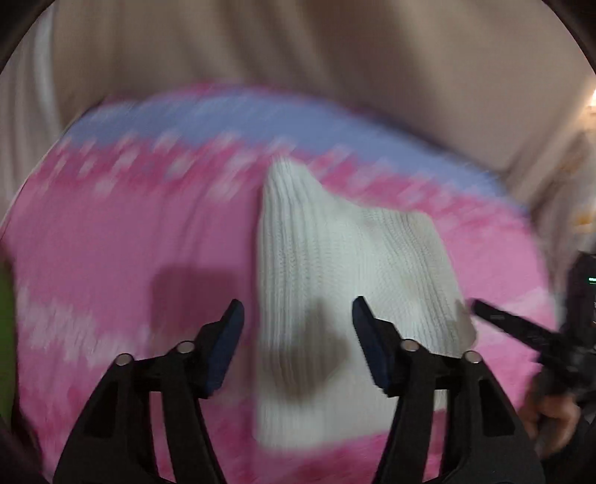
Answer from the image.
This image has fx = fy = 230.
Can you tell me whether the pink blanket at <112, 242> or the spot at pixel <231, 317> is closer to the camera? spot at pixel <231, 317>
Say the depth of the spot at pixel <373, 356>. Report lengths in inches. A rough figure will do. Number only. 3
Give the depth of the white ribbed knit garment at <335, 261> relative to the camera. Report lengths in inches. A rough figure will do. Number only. 7
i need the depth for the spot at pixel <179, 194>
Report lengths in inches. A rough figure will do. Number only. 10
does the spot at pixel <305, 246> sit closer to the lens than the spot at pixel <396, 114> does Yes.
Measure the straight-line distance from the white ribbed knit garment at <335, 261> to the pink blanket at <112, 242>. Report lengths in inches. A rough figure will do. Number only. 9
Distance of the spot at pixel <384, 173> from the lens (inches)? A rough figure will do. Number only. 15
